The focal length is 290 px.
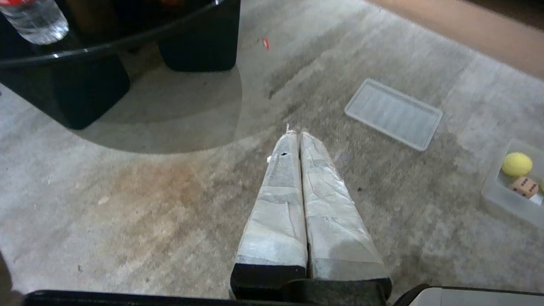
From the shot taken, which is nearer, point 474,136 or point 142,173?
point 142,173

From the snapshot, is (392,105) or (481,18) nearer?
(392,105)

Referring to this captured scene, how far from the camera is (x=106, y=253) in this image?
697 millimetres

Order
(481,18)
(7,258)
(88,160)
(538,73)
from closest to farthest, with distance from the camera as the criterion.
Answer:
(7,258) → (88,160) → (538,73) → (481,18)

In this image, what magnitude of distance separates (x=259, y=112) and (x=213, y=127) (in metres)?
0.154

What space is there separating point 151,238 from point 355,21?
1.131 meters

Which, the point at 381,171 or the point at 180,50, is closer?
the point at 381,171

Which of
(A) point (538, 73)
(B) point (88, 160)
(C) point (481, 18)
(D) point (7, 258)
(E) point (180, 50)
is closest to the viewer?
(D) point (7, 258)

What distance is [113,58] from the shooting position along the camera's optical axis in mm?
864

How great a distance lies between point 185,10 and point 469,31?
1.235 metres

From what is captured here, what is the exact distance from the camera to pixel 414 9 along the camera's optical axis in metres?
1.285

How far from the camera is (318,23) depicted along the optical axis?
1.207 meters

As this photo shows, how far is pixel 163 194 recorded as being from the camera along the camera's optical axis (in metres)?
0.784

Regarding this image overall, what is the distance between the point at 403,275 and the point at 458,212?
243mm

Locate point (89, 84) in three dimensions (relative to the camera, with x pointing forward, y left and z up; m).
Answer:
(0.834, 0.530, 0.200)

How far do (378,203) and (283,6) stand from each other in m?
0.963

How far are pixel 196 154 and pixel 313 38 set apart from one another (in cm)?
67.4

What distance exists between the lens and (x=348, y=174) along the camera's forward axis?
0.821 meters

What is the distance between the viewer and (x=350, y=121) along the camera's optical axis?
92.4 centimetres

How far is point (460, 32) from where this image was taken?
1.199m

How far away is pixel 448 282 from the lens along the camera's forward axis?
0.667 meters

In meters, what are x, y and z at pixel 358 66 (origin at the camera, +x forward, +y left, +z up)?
(1.066, -0.319, 0.316)

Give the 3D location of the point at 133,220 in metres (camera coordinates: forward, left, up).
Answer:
(0.741, 0.360, -0.177)
